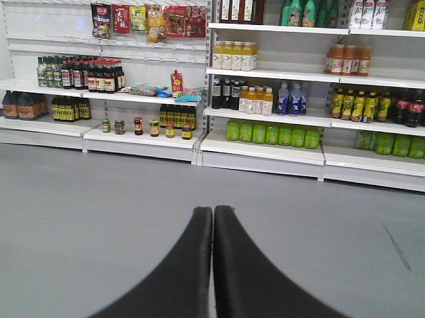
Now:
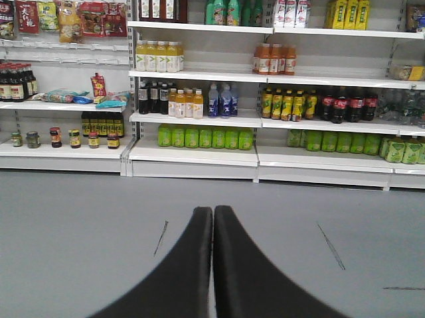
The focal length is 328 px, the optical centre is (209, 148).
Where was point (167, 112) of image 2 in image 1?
[237, 108]
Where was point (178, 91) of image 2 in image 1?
[249, 88]
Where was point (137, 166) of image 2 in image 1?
[207, 157]
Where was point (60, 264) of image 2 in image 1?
[142, 232]
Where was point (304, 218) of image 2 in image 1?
[369, 218]
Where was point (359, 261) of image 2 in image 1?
out of view
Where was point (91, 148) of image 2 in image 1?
[168, 138]
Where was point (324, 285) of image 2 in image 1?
[387, 281]
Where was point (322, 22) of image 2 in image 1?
[401, 23]
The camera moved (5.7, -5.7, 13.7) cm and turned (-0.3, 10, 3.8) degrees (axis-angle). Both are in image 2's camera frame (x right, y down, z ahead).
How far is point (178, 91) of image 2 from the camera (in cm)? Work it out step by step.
Match in image 1: (249, 88)
Lens distortion: small
Corrected for the turn = (249, 88) rotated by (0.3, -10, -3.8) degrees = (187, 86)
Parallax in x = 187 - 178 = 9 px, too small to triangulate
Depth: about 213.0 cm
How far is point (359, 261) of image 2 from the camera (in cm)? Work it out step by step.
Match in image 1: out of view, so can't triangulate
Depth: about 153.1 cm
